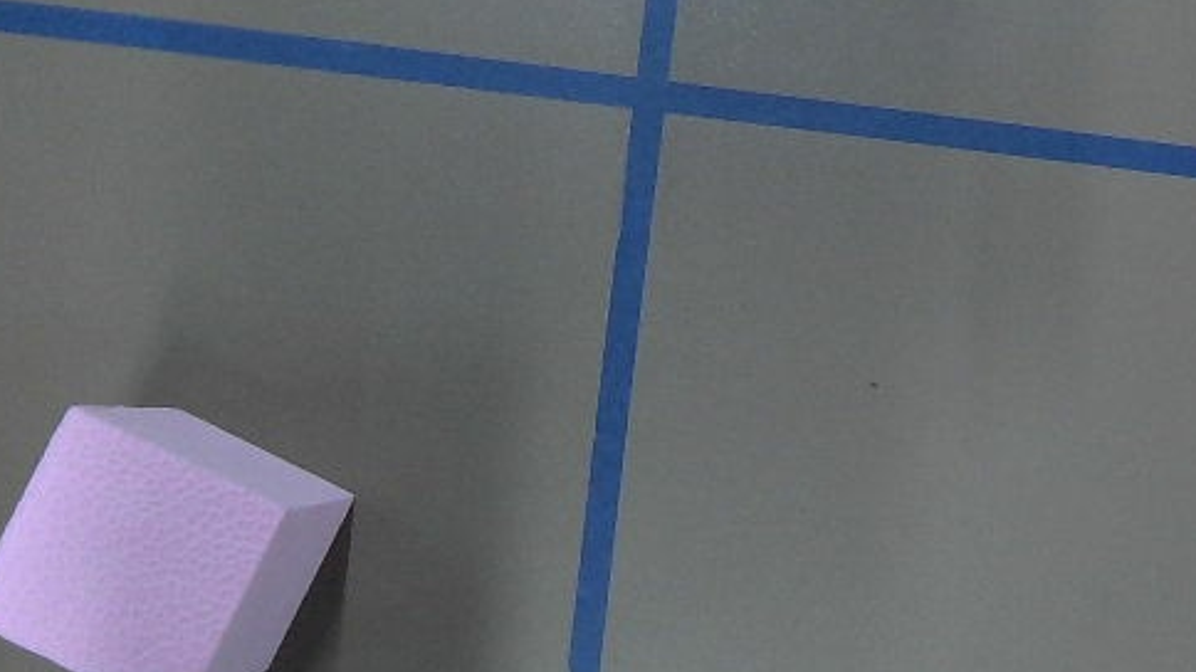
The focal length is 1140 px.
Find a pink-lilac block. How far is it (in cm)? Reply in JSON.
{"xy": [151, 559], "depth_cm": 28.8}
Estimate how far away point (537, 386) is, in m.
0.359
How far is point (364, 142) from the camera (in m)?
0.356
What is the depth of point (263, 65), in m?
0.355
